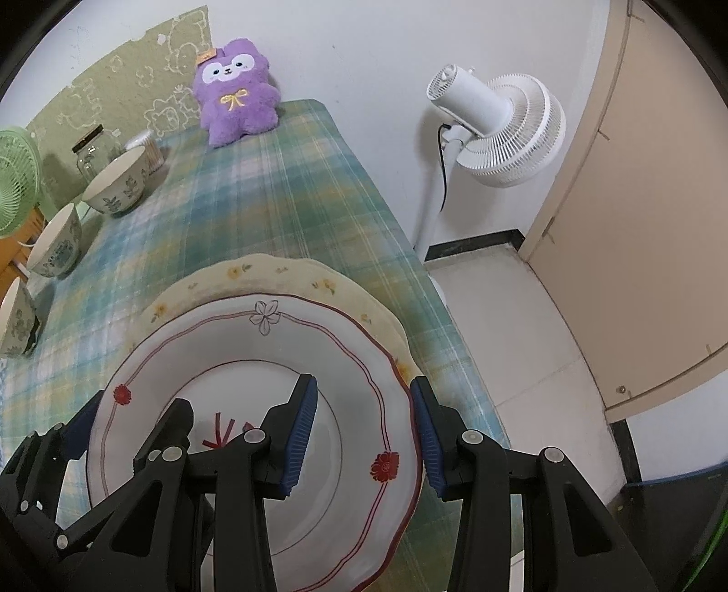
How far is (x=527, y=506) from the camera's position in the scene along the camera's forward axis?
6.1cm

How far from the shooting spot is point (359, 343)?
133mm

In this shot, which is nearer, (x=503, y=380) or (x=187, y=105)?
(x=187, y=105)

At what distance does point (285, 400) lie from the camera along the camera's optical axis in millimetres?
143

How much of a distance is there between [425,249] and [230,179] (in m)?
0.590

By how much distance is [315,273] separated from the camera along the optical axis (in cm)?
17.0

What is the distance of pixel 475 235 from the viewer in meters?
1.097

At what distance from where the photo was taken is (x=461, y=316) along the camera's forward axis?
3.375 feet

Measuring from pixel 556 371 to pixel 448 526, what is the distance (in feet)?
3.481

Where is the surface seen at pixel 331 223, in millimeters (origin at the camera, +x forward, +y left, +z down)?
(250, 28, -82)

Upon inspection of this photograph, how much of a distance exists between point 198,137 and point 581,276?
1277mm

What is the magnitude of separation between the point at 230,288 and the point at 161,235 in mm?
191

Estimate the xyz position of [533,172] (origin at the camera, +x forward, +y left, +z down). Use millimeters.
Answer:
(408, -322, -262)

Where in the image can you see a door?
[646, 205]

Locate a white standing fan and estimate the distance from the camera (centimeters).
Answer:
[496,128], 41.4 centimeters

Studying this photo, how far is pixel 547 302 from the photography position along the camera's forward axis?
3.429 feet

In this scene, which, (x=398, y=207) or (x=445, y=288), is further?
(x=445, y=288)

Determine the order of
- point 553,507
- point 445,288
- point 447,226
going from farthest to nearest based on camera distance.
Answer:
point 445,288
point 447,226
point 553,507

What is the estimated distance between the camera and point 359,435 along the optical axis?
117 millimetres

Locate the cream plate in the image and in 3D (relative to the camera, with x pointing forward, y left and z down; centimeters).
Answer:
[237, 273], at (17.0, 8.2, -2.5)
